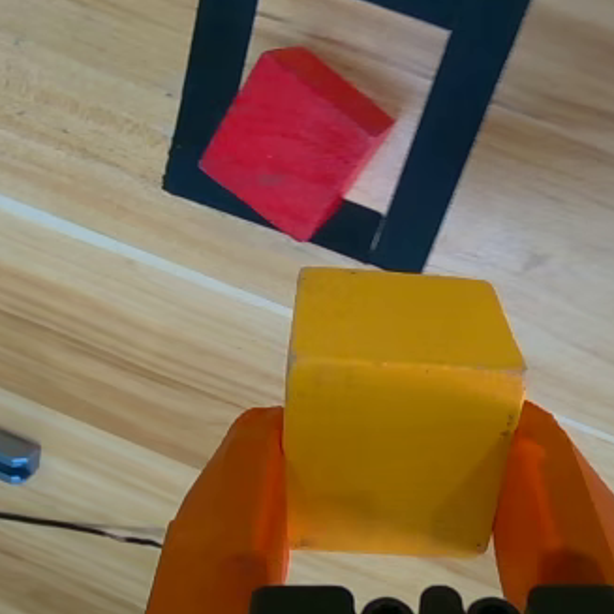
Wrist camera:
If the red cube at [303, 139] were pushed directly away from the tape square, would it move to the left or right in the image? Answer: left
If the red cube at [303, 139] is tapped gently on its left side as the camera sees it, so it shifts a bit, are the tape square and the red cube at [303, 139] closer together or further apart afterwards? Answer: closer together
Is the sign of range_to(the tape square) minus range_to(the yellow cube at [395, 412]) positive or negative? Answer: positive
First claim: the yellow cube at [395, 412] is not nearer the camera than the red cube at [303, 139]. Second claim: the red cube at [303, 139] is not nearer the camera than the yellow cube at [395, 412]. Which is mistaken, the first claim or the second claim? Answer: the first claim
